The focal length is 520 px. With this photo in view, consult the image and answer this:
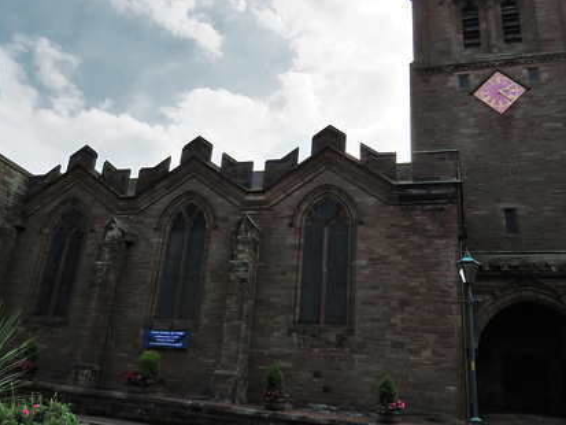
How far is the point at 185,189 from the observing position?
22277mm

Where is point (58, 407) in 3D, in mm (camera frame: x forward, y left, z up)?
(7086, 3009, -2604)

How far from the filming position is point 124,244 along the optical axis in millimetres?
21661

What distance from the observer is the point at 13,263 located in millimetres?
23295

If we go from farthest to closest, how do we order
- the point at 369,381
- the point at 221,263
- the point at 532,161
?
the point at 532,161 → the point at 221,263 → the point at 369,381

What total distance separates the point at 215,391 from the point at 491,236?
13.8 m

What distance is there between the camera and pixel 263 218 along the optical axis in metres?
20.7

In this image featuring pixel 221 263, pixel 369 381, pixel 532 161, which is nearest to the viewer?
pixel 369 381

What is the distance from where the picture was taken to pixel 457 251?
17.8m

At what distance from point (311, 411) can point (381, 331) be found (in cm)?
347

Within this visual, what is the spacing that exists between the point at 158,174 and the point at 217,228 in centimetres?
421

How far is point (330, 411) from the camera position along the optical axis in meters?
17.3

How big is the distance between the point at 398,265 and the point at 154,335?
31.3 feet

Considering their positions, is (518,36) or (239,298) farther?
(518,36)

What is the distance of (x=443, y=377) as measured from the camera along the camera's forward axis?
1650cm

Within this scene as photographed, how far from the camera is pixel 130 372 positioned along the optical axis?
1948 centimetres

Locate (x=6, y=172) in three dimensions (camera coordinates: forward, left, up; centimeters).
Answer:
(2369, 1274, 187)

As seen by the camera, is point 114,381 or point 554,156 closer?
point 114,381

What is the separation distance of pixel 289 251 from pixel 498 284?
838 cm

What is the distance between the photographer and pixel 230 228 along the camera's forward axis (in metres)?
20.9

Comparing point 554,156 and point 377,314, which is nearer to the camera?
point 377,314

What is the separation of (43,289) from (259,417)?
41.1 feet

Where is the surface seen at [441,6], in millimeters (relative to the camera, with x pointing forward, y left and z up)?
(29180, -9158, 11883)
